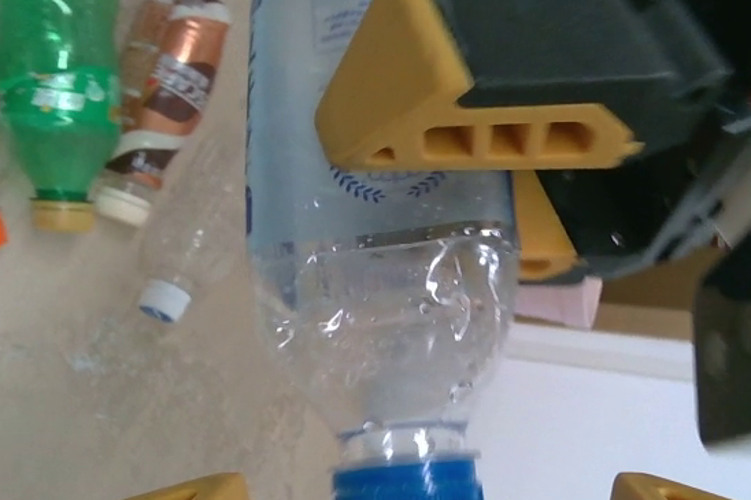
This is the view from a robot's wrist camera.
Q1. Which way, left or right, is the correct direction to pan the camera to centre the white cap at 165,300?
A1. Left.

Q2. If the camera wanted to lean toward the white cap at 165,300, which way would it lean, right or left?
A2. Left.

